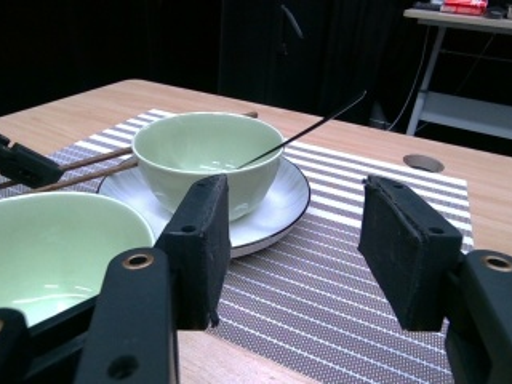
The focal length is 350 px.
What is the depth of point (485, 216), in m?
0.342
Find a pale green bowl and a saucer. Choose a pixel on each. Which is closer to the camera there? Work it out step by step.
Pale green bowl: pixel (194, 146), depth ≈ 33.5 cm
Saucer: pixel (258, 229), depth ≈ 29.3 cm
Compare the depths: 29.3 < 33.5
Answer: saucer
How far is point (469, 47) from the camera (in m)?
1.673
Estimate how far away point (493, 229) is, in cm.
32.4
